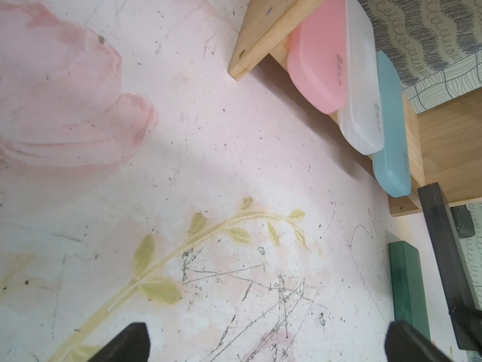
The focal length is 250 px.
How far in front of the tool tip does the light blue case located at 391,165 sit along the tool axis, ignoring sideways offset? Round it.
Answer:
~23 cm
Horizontal alignment with the pink case located at 318,49 requires moving which way, left or right?
Answer:
Right
by how far is the pink case located at 318,49 above or below the gripper axis in the wrist cam image
Round it.
Answer:
9 cm up
Would you say the light blue case located at 391,165 is left or right of the gripper?
Answer:
Right
Estimate the distance between the camera and the pink case located at 318,49. Round it.
Answer:
~24 cm
